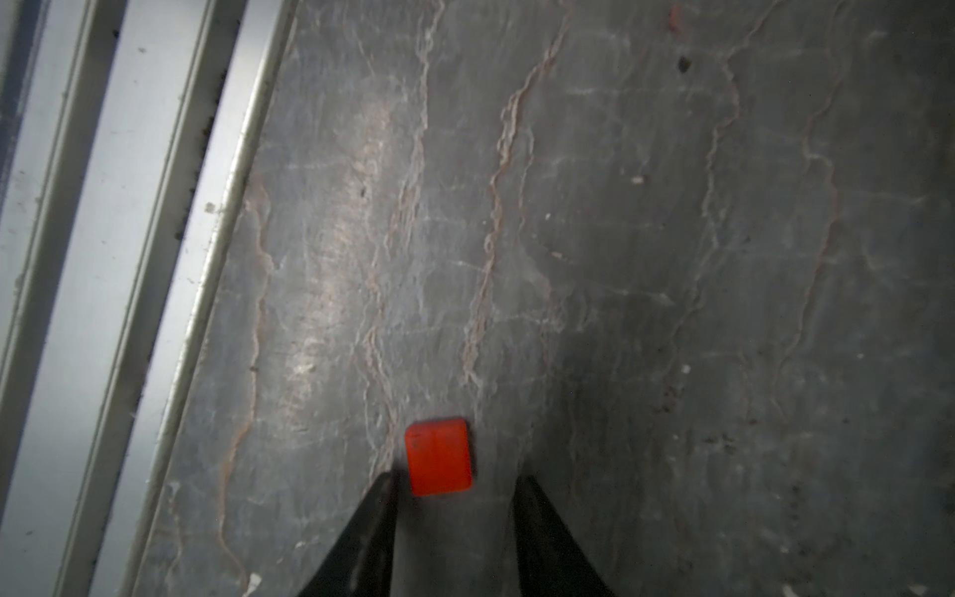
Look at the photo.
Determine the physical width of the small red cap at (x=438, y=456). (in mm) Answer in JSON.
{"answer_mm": 18}
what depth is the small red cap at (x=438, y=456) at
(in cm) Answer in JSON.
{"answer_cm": 9.1}
